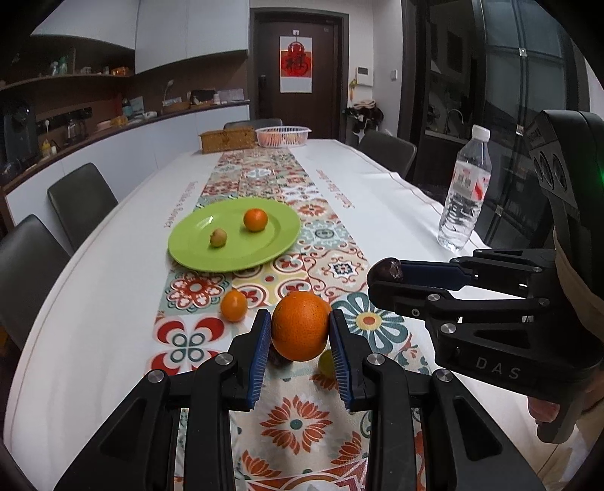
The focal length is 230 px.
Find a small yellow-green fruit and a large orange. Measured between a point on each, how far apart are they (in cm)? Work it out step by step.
Small yellow-green fruit: pixel (218, 238), depth ≈ 33.3 cm
Large orange: pixel (300, 325), depth ≈ 11.4 cm
Offset in the image plane ≈ 13.7 cm
Depth offset = 33.3 - 11.4 = 21.9 cm
Total distance = √(offset in the image plane² + depth offset²) = √(13.7² + 21.9²) = 25.8 cm
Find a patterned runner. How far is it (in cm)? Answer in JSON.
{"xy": [341, 270], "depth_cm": 31.1}
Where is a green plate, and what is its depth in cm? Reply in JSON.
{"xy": [196, 251], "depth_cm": 33.1}
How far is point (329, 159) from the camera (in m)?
0.797
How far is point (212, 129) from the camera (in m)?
1.655
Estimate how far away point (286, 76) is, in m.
1.836
